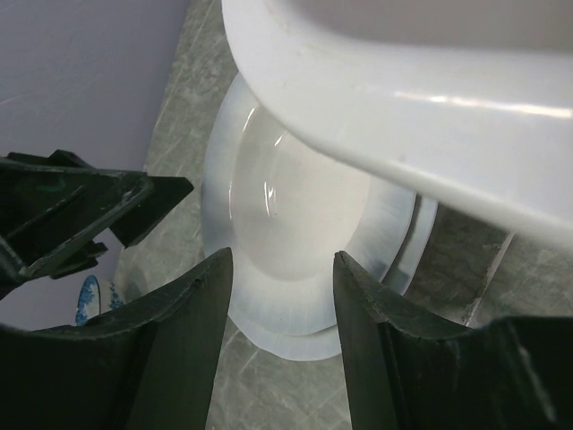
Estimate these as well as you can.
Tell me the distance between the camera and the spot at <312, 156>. 9.1 inches
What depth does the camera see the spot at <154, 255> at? 18.7 inches
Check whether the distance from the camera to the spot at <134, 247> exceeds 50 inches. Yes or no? no
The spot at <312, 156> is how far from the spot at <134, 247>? 15.9 inches
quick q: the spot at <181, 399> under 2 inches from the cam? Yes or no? no
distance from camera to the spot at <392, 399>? 2.5 inches
